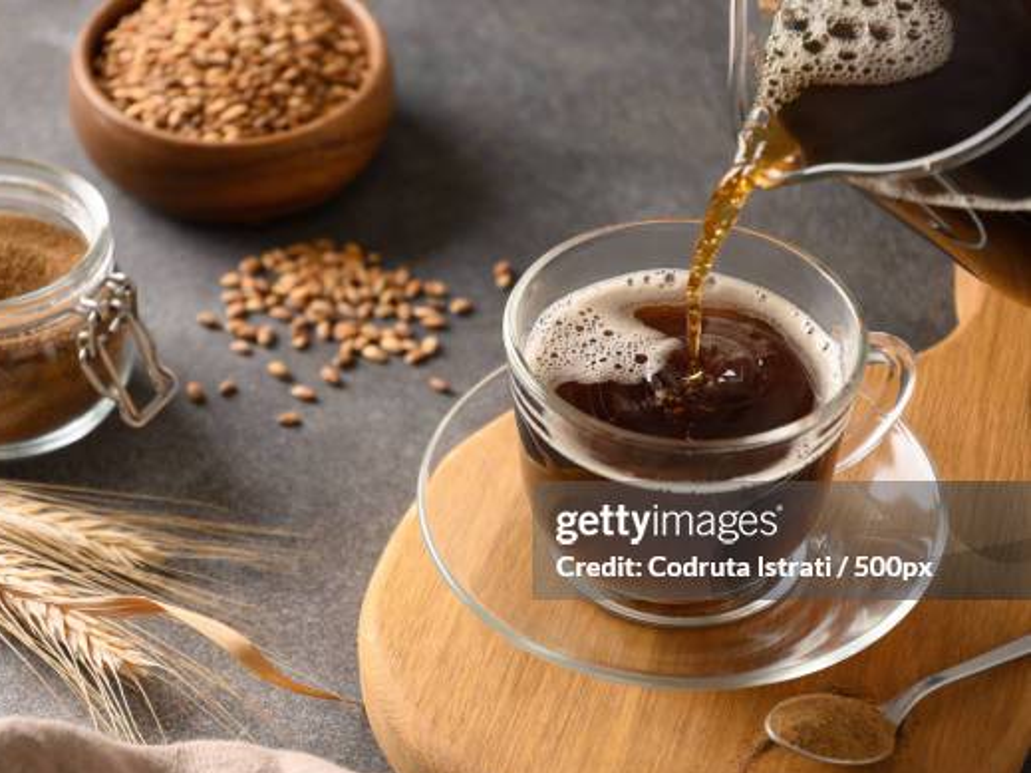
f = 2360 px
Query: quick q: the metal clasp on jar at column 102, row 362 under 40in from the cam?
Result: Yes
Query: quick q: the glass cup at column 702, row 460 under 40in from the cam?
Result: Yes
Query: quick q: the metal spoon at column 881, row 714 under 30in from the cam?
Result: Yes
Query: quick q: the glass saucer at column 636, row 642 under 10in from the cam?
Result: No
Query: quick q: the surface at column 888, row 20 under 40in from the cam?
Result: Yes
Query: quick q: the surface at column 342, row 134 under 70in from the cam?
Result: Yes
